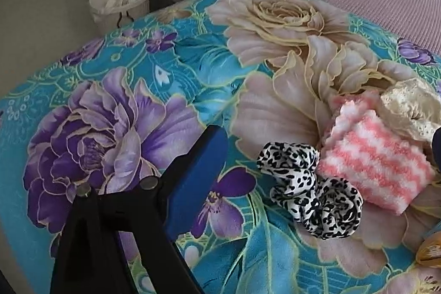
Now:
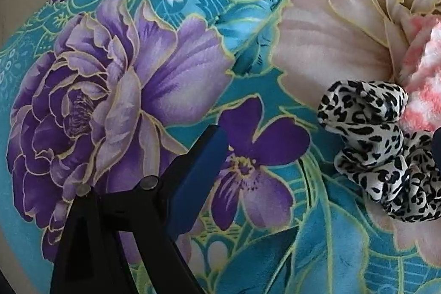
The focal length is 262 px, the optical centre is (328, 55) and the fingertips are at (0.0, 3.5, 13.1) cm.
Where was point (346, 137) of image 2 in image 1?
[274, 176]
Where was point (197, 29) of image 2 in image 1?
[180, 105]
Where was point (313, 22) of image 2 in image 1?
[261, 103]
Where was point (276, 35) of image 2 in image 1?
[235, 112]
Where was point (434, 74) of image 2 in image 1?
[343, 138]
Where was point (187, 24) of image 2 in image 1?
[173, 100]
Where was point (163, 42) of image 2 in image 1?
[156, 112]
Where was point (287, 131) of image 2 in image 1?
[240, 176]
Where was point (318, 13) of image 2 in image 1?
[265, 97]
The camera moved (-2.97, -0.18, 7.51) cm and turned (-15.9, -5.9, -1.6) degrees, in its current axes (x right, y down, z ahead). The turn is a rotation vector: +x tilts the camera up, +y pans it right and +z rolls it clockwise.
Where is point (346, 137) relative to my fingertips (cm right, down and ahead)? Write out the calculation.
Same point in image 1: (274, 176)
Lens distortion: too large to triangulate
Estimated depth ≈ 11.3 cm
Right of the camera ≈ 0.8 cm
Down from the camera ≈ 3.7 cm
Offset = (right, down, depth) - fingertips = (0.8, 3.7, 11.3) - (0.0, 3.5, 13.1) = (0.8, 0.2, -1.8) cm
Between the fingers? yes
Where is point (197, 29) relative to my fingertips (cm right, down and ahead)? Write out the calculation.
Same point in image 1: (180, 105)
Lens distortion: too large to triangulate
Estimated depth ≈ 16.8 cm
Right of the camera ≈ -9.2 cm
Down from the camera ≈ -1.8 cm
Offset = (right, down, depth) - fingertips = (-9.2, -1.8, 16.8) - (0.0, 3.5, 13.1) = (-9.2, -5.3, 3.7) cm
Between the fingers? no
